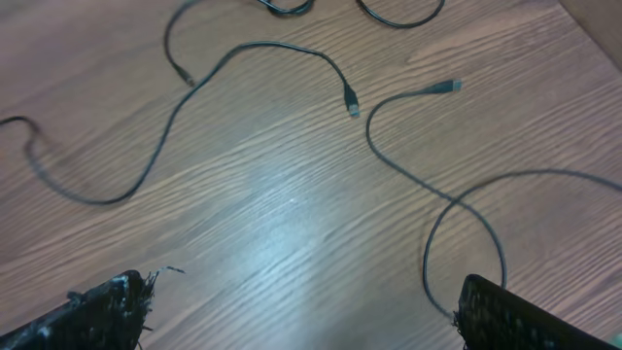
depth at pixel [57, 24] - 19.1 inches
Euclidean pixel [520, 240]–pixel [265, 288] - 12.7 inches
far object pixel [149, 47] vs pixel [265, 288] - pixel [149, 47]
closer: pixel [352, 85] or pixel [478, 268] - pixel [478, 268]
